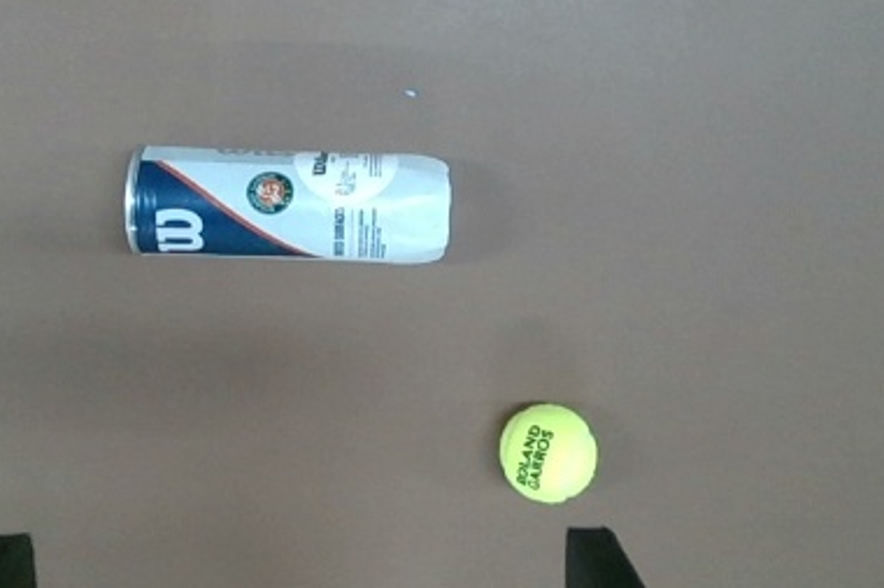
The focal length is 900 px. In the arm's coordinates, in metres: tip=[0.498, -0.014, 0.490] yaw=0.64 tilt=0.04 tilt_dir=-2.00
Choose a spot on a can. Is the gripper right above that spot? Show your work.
Can: pixel (338, 205)
Going straight down, the gripper lands at: (362, 222)
Offset right in the image ≈ -0.016 m
Offset up in the image ≈ 0.011 m
Image right, in the arm's axes = (cos(yaw), sin(yaw)) = (cos(0.64), sin(0.64)) = (0.802, 0.597)
Image up, in the arm's axes = (-sin(yaw), cos(yaw)) = (-0.597, 0.802)
Move = offset right × image right + offset up × image up = -0.016 × (0.802, 0.597) + 0.011 × (-0.597, 0.802) = (-0.019, -0.001) m
New position = tip + move = (0.498, -0.014) + (-0.019, -0.001) = (0.479, -0.015) m
Length of the move = √((-0.019)² + (-0.001)²) = 0.019 m
Lined up (within 0.02 m)? 0.019 < 0.02, so yes
